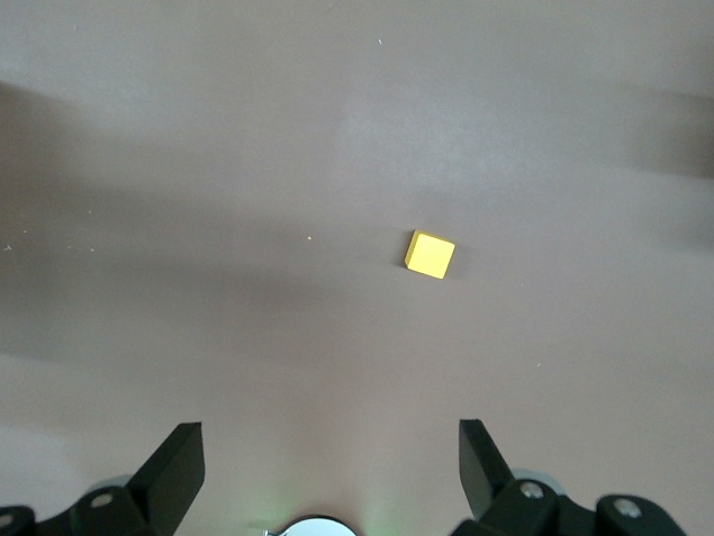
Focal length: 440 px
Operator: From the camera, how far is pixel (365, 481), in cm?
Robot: approx. 69.7 centimeters
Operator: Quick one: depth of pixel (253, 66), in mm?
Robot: approx. 571 millimeters
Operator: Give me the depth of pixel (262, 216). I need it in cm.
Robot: approx. 61.2 centimeters
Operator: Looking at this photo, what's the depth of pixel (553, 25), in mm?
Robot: approx. 551 millimeters
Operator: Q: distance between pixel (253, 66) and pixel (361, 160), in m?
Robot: approx. 0.186 meters
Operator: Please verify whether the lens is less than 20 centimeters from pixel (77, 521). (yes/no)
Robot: yes
